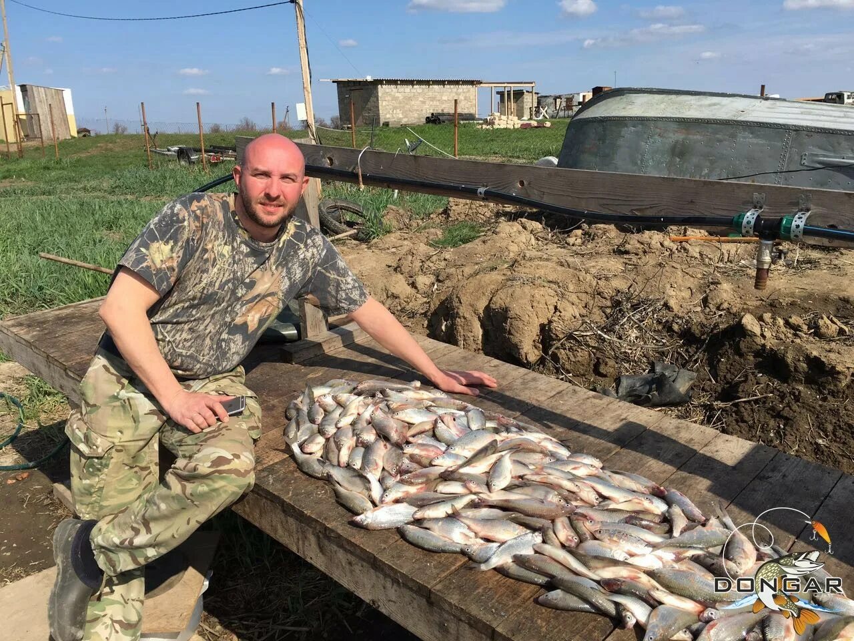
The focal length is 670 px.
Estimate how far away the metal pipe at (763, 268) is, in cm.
246.1
